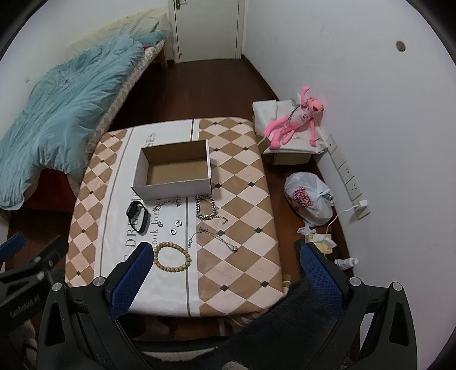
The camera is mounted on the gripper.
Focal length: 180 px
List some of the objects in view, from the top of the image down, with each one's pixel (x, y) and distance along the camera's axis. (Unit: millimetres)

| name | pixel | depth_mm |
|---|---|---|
| pink plush toy | [308, 108] | 781 |
| white cardboard box | [182, 169] | 458 |
| white plastic bag | [311, 198] | 722 |
| white power adapter | [362, 204] | 562 |
| black smartwatch | [132, 212] | 382 |
| silver necklace | [213, 215] | 401 |
| silver necklace | [234, 249] | 361 |
| plastic bottle | [346, 264] | 631 |
| wooden bead bracelet | [185, 266] | 337 |

